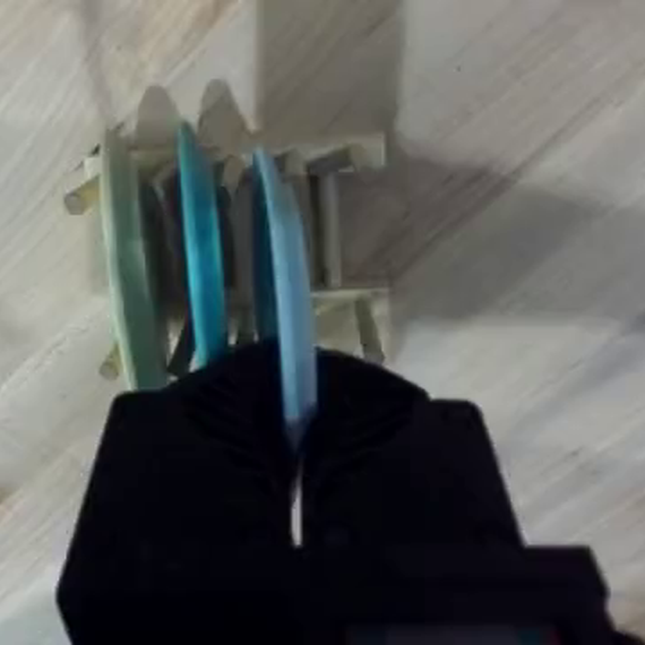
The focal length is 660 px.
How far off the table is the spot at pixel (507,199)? 0.0cm.
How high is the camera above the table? 29.2cm.
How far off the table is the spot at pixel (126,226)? 8.9cm.
